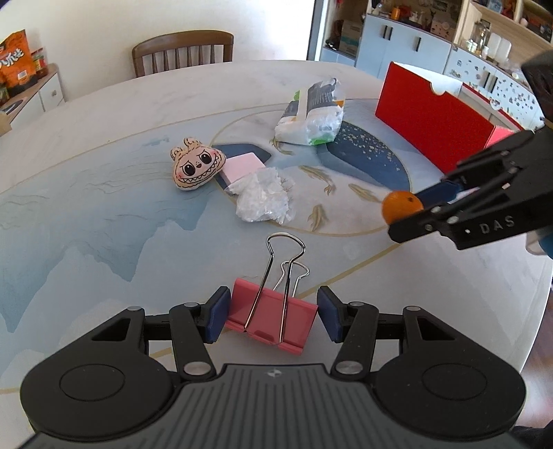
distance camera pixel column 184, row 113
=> 34.9 centimetres
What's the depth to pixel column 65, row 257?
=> 17.8 centimetres
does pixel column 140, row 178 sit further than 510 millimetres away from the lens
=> no
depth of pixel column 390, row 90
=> 35.2 centimetres
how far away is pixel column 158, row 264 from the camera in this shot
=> 18.7 centimetres
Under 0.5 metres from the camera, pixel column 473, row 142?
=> yes
